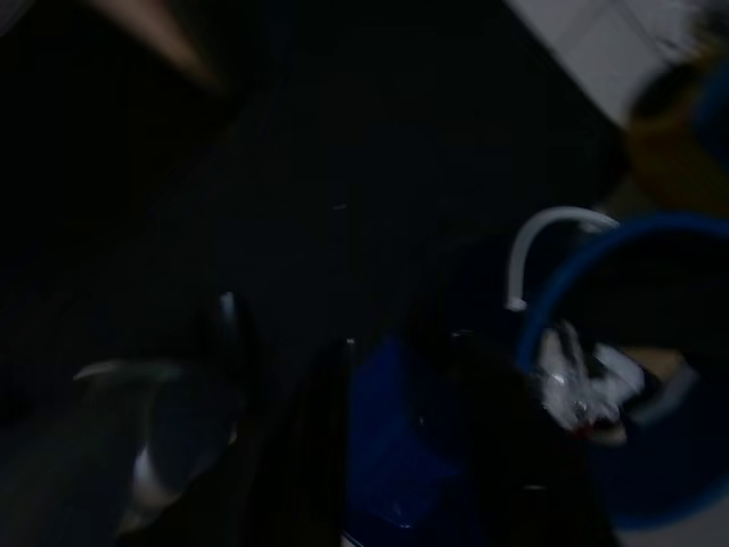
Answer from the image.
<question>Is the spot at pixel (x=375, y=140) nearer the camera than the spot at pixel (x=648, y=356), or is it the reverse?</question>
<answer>The spot at pixel (x=648, y=356).</answer>
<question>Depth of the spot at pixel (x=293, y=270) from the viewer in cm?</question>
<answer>~63.6 centimeters.</answer>
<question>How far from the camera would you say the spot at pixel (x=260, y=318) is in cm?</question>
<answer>~63.0 centimeters.</answer>
